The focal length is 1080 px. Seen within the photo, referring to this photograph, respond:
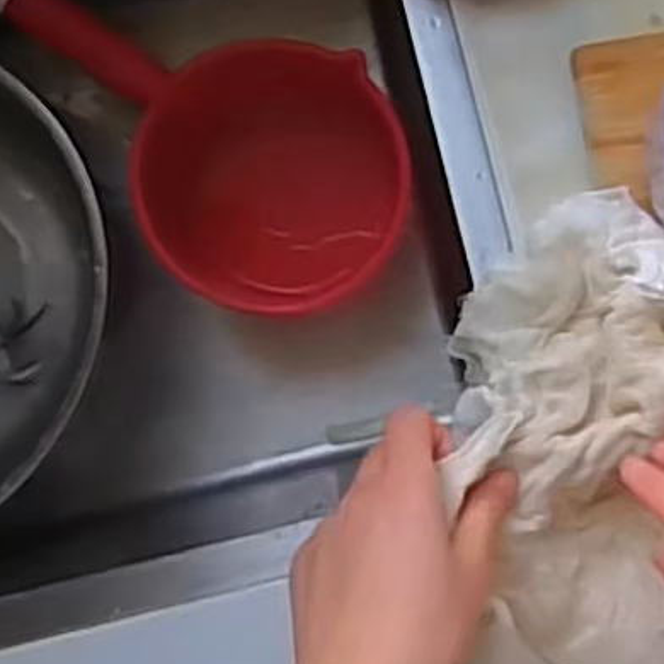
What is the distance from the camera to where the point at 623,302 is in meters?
0.472

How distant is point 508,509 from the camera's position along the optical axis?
48.7 centimetres

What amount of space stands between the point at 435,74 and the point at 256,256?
0.721 ft

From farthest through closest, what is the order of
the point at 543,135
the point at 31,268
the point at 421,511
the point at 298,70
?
the point at 31,268 > the point at 298,70 > the point at 543,135 > the point at 421,511

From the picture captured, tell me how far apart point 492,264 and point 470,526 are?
0.136 m

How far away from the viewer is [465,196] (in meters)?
0.542

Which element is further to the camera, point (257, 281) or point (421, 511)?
point (257, 281)

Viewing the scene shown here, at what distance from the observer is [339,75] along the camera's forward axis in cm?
66.3

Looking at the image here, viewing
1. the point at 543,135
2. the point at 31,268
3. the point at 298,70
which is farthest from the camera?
the point at 31,268

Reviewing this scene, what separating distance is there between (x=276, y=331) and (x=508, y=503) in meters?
0.313

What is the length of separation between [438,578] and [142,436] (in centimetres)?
40.9

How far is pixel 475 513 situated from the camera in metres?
0.467

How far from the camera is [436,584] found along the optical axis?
43.0 cm

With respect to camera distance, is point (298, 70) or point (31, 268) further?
point (31, 268)

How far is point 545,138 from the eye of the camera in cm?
53.8

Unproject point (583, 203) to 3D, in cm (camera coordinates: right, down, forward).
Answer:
(12.1, -6.1, 50.8)

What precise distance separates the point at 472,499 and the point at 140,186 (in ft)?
1.028

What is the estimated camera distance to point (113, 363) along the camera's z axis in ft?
2.637

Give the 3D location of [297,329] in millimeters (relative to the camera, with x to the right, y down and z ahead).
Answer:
(-23, -3, 760)

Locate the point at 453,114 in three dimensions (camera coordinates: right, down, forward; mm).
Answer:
(63, -112, 546)

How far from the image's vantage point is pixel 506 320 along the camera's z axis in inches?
20.90

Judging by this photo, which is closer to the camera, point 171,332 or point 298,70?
point 298,70

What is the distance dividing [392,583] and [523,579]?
9.7 cm
